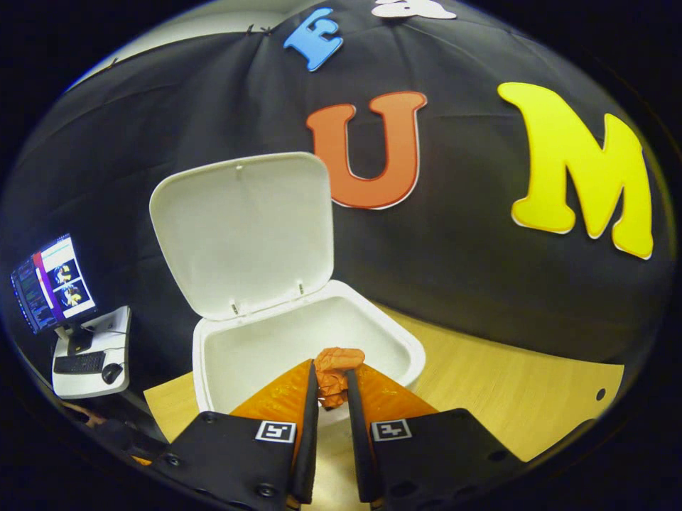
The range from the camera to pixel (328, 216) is 10.2 in.
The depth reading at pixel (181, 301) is 23.4 in.
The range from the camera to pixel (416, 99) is 12.0 in.
